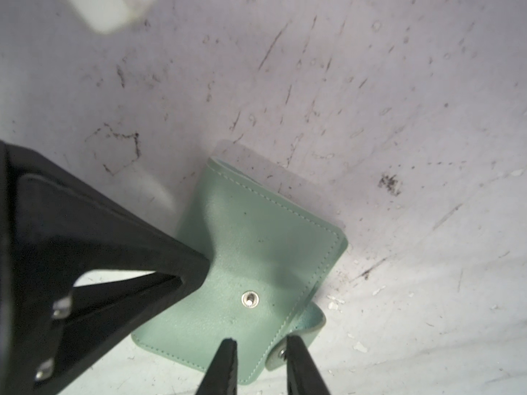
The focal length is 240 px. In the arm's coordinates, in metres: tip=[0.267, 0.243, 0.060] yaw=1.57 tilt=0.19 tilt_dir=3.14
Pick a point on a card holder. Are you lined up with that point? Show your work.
Card holder: at (255, 241)
Going straight down, the gripper lands at: (261, 295)
Gap right in the picture ≈ -0.003 m
Gap up in the picture ≈ 0.029 m
Picture right, in the arm's axes = (cos(yaw), sin(yaw)) = (cos(1.57), sin(1.57)) = (0.001, 1.000)
Picture up, in the arm's axes = (-sin(yaw), cos(yaw)) = (-1.000, 0.001)
Move = gap right · picture right + gap up · picture up = -0.003 · (0.001, 1.000) + 0.029 · (-1.000, 0.001) = (-0.029, -0.003) m
Target = tip + move = (0.267, 0.243) + (-0.029, -0.003) = (0.238, 0.240) m
Distance to move = √((-0.029)² + (-0.003)²) = 0.029 m
Lined up (within 0.02 m)? 0.029 ≥ 0.02, so no
